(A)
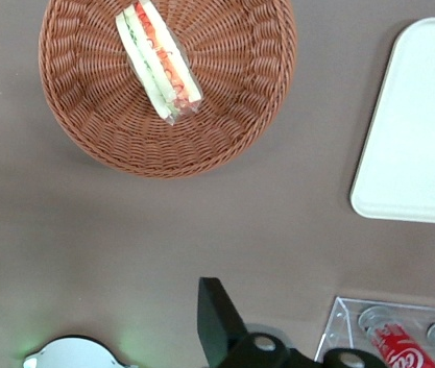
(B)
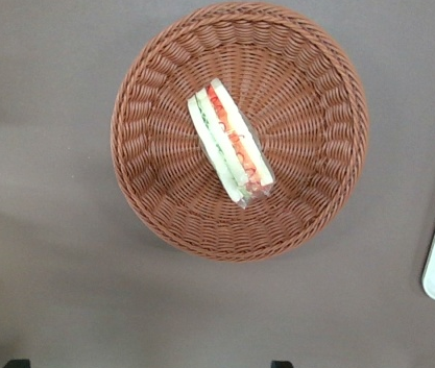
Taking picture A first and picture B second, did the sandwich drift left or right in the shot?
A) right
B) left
A
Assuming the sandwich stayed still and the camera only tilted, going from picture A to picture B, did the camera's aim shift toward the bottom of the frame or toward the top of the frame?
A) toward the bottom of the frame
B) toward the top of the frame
B
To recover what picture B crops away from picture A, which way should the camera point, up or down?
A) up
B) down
B
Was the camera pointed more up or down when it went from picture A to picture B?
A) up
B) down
A
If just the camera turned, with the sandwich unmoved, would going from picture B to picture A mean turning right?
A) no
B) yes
B
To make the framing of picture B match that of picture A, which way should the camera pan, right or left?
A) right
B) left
A
